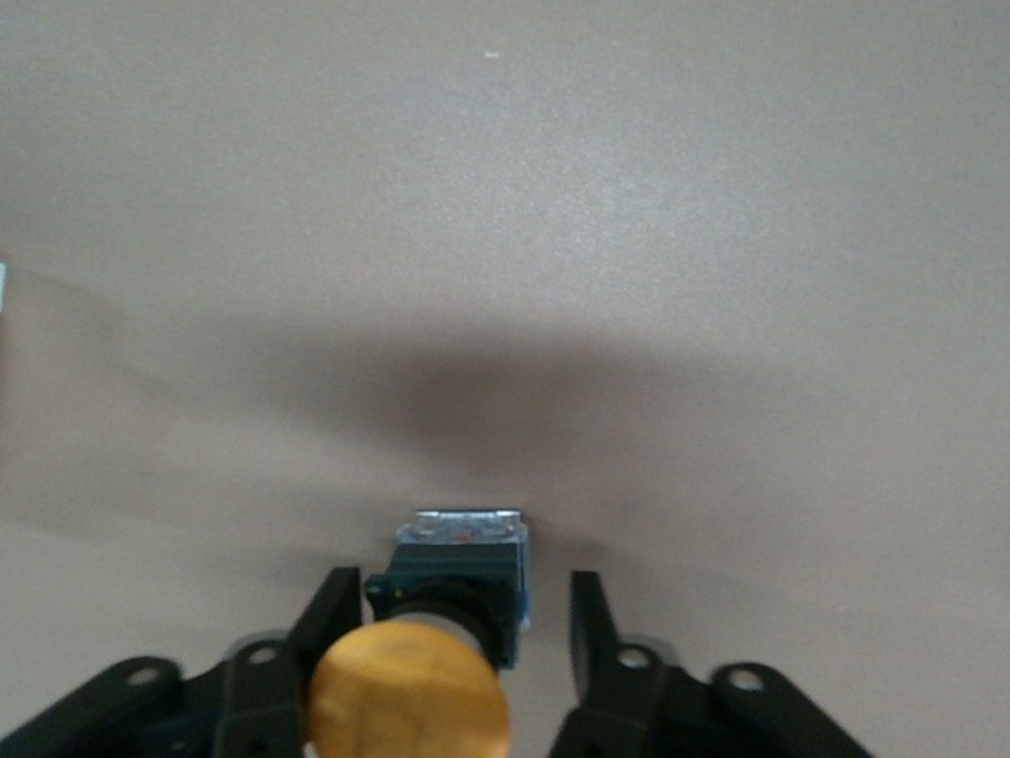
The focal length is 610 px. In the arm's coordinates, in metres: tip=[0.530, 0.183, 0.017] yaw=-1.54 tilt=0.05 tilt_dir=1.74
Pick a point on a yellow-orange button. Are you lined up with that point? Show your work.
Yellow-orange button: at (415, 701)
Going straight down, the gripper lands at: (468, 603)
Gap right in the image ≈ -0.003 m
Gap up in the image ≈ 0.009 m (measured parallel to the ground, though from here the point appears below the landing spot)
Image right, in the arm's axes = (cos(yaw), sin(yaw)) = (cos(-1.54), sin(-1.54)) = (0.031, -1.000)
Image up, in the arm's axes = (-sin(yaw), cos(yaw)) = (1.000, 0.031)
Move = gap right × image right + gap up × image up = -0.003 × (0.031, -1.000) + 0.009 × (1.000, 0.031) = (0.009, 0.003) m
New position = tip + move = (0.530, 0.183) + (0.009, 0.003) = (0.539, 0.186) m
Length of the move = √(0.009² + 0.003²) = 0.009 m
Lined up (within 0.02 m)? 0.009 < 0.02, so yes
